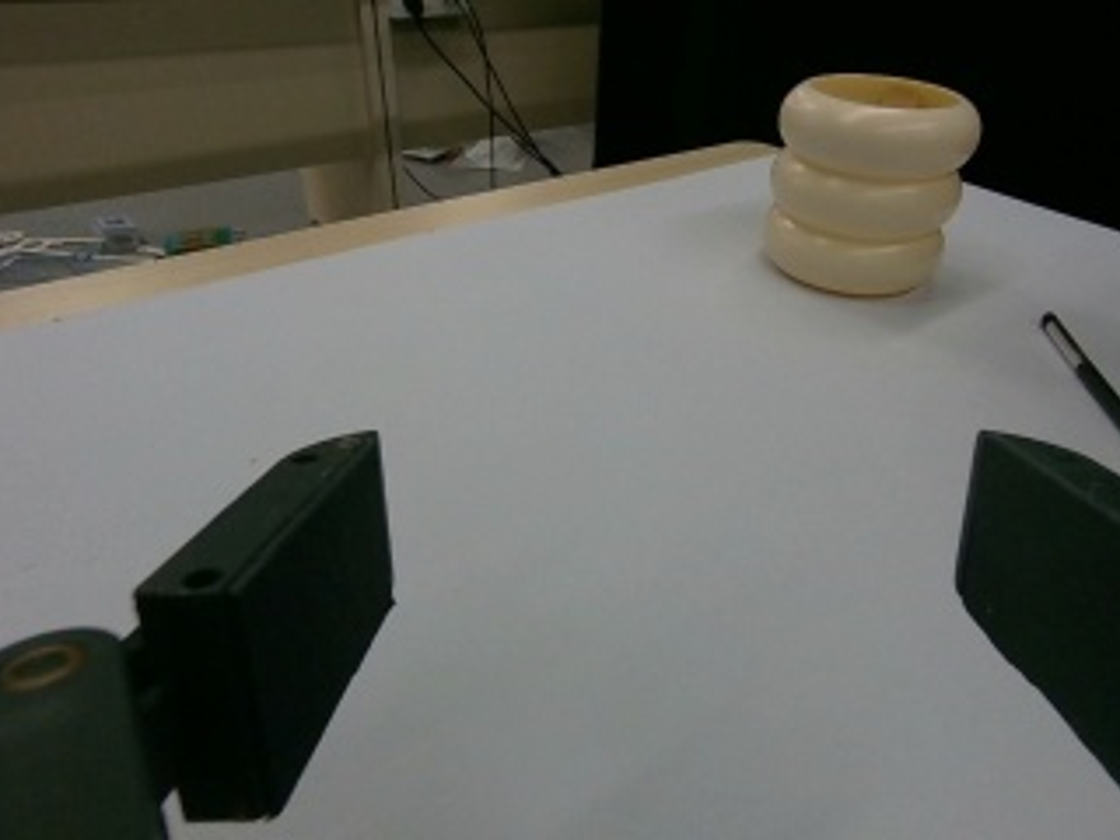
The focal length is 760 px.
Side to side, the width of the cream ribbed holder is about 98 millimetres.
